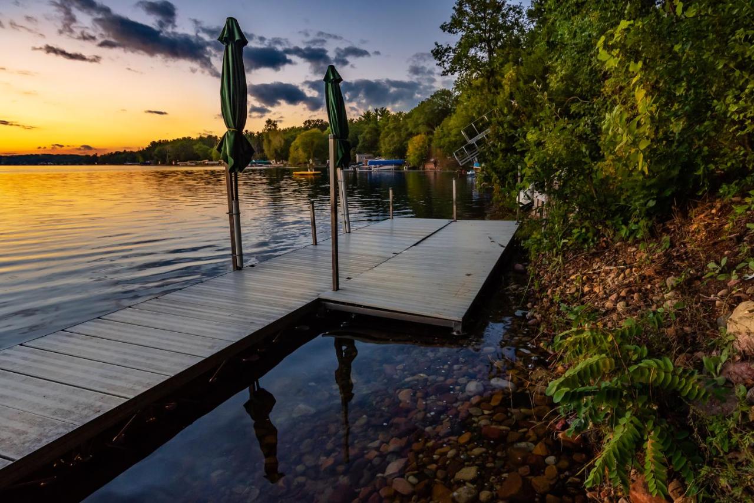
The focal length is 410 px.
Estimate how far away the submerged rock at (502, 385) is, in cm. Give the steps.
Opposite edges: (489, 381), (514, 386)
Real span ≈ 31.7 cm
Apparent span = √((514 - 489)² + (386 - 381)²) = 25 px
Depth = focal length × real span / apparent span = 410 × 31.7 / 25 = 519.9 cm
